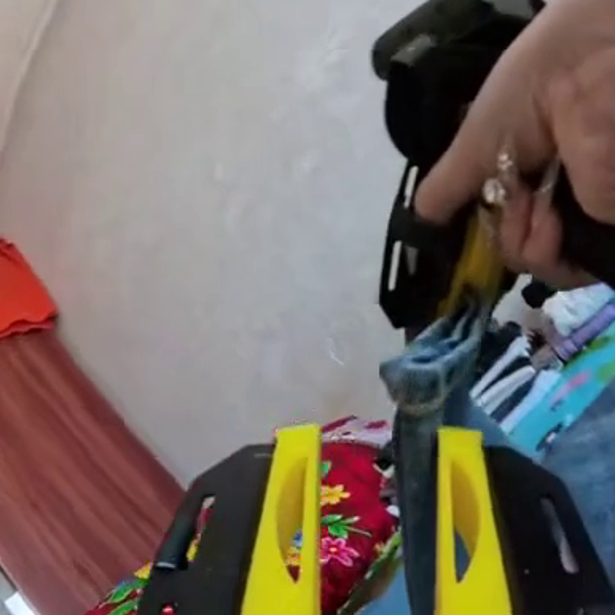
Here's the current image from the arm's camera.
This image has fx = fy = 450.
1. Between pixel 364,550 and pixel 472,590, which is nearer the lens?
pixel 472,590
2. Between pixel 32,528 and pixel 61,386, which is nearer the lens?
pixel 32,528
3. Between pixel 293,214 and pixel 532,403, which is nearer the lens?
pixel 532,403
